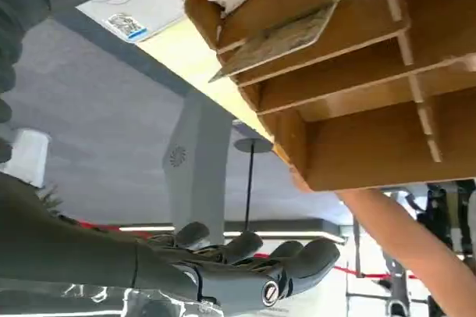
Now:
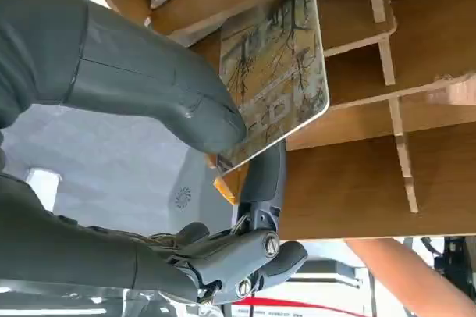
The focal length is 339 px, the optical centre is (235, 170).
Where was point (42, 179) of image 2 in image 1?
[31, 140]
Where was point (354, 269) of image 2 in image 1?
[340, 227]
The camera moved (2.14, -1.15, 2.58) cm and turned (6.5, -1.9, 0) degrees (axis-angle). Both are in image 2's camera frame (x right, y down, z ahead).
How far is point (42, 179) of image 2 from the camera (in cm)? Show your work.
In image 1: (31, 140)
Lens distortion: small
Without the rotation = (31, 140) rotated by (-6.5, 1.9, 0) degrees = (47, 179)
Parallax in x = 47 - 42 = 5 px, too small to triangulate
Depth ≈ 278.6 cm
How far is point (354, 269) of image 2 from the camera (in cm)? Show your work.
In image 1: (340, 227)
Lens distortion: small
Without the rotation = (340, 227) rotated by (-6.5, 1.9, 0) degrees = (355, 268)
Parallax in x = 355 - 354 = 1 px, too small to triangulate
Depth ≈ 632.2 cm
